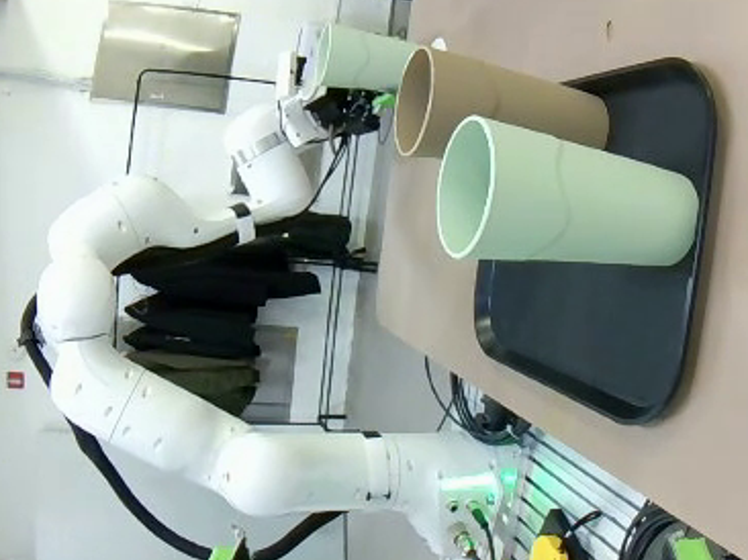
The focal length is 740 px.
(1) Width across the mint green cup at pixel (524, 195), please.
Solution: ~2.8 inches
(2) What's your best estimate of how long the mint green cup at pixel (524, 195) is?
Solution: ~6.7 inches
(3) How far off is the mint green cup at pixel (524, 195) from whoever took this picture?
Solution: ~16.1 inches
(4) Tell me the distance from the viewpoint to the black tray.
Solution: ~23.4 inches
